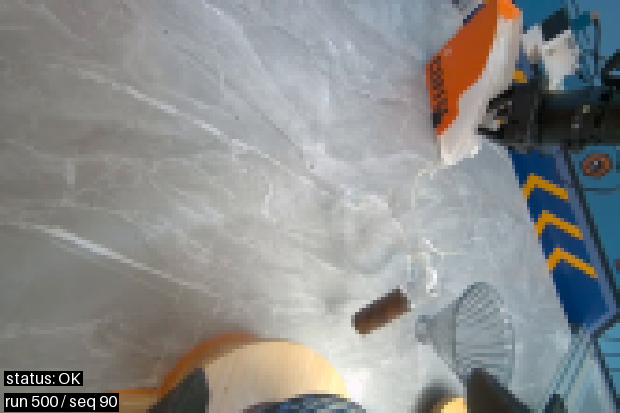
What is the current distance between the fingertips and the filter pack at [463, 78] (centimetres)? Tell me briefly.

Looks like 43.3cm.

